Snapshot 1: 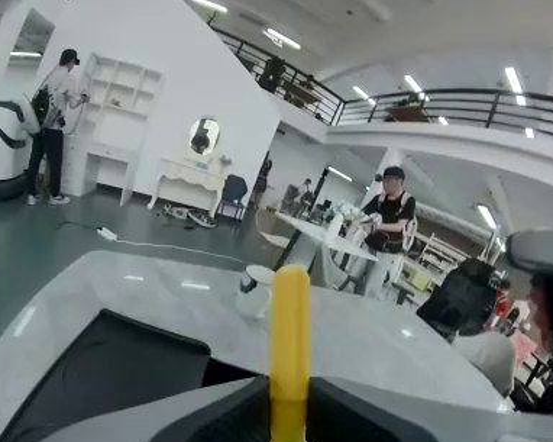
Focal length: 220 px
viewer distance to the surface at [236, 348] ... 0.32 metres.
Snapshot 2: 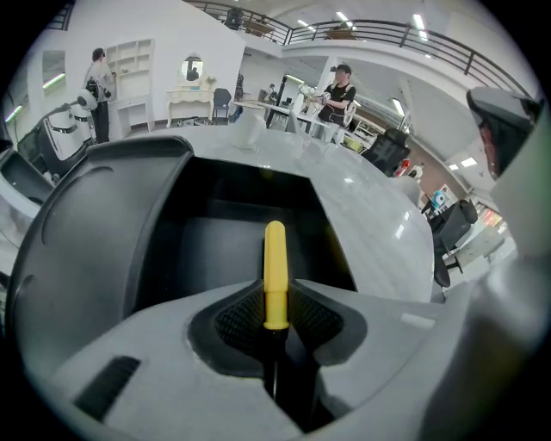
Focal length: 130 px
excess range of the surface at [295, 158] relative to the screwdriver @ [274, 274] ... 0.22 metres.
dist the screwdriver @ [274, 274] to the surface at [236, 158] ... 0.23 metres.
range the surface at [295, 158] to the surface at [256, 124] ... 0.13 metres.
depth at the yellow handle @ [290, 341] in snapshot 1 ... 0.09 metres.
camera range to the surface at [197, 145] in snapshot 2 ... 0.25 metres.
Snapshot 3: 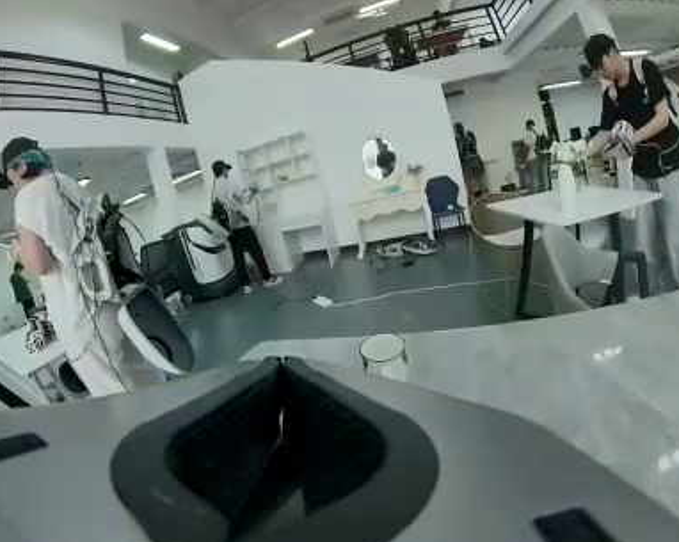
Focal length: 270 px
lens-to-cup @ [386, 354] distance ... 0.45 metres.
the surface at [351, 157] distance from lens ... 3.46 metres.
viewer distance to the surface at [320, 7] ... 4.75 metres.
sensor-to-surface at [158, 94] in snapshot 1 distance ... 2.85 metres.
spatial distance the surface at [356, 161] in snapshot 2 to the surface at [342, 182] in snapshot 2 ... 0.37 metres.
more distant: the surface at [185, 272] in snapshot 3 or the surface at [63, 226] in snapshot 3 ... The surface at [185, 272] in snapshot 3.
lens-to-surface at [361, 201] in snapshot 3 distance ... 3.51 metres.
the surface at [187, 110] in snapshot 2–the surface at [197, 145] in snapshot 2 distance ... 3.33 metres.
